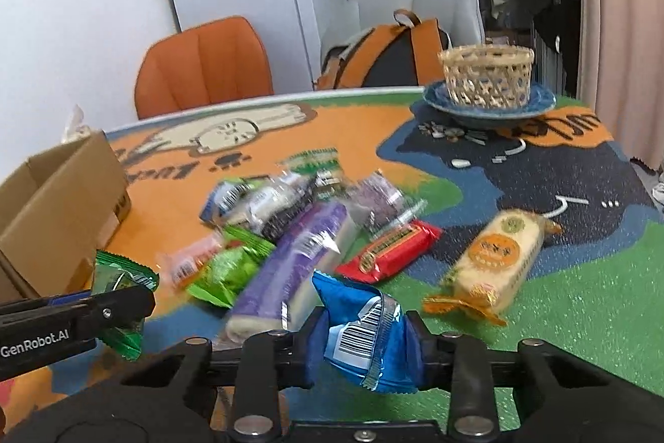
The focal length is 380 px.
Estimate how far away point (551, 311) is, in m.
0.197
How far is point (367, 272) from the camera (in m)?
0.229
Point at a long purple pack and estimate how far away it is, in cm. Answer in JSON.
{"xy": [293, 262], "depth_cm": 22.0}
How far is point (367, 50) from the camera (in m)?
0.819
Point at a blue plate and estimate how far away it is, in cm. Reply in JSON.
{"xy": [545, 101], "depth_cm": 37.5}
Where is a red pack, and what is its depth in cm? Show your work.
Position in the image: (389, 250)
Endpoints: (378, 236), (402, 269)
Size in the image = sqrt((402 - 378)^2 + (269 - 236)^2) = 41 px
True size: about 2.7 cm
Distance from the camera = focal length * true size / size in the image = 380 * 2.7 / 41 = 25.0 cm
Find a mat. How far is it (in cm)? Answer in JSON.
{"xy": [581, 298], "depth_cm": 20.0}
